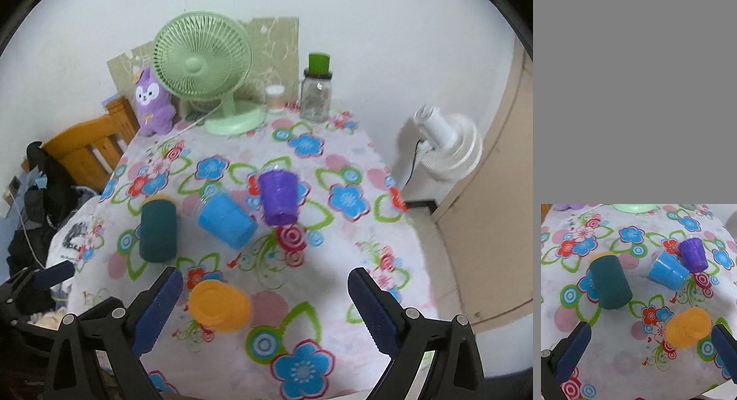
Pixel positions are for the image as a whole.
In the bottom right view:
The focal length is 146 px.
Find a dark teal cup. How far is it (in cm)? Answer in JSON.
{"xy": [610, 281], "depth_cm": 26.2}
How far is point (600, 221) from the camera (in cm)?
42.6
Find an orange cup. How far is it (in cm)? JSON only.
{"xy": [687, 327], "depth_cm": 20.9}
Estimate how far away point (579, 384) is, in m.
0.20
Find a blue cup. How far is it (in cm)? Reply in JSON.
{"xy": [668, 273], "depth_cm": 29.2}
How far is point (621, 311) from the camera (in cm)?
28.9
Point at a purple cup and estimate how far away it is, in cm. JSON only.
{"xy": [693, 254], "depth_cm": 33.0}
